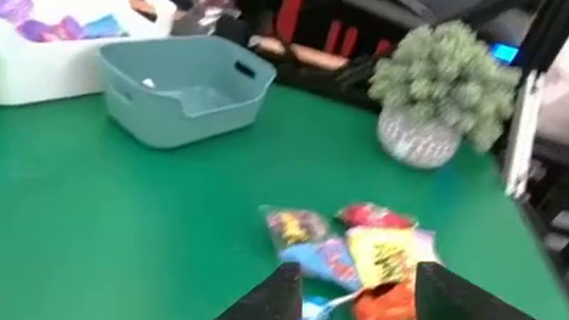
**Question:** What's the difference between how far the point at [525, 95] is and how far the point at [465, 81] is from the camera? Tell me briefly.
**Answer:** Roughly 9.5 cm farther from the camera.

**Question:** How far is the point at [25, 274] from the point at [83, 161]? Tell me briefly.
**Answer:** About 12.1 cm.

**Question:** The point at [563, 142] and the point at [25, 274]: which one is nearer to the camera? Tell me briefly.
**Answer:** The point at [25, 274] is closer to the camera.

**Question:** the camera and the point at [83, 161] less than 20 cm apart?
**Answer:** No

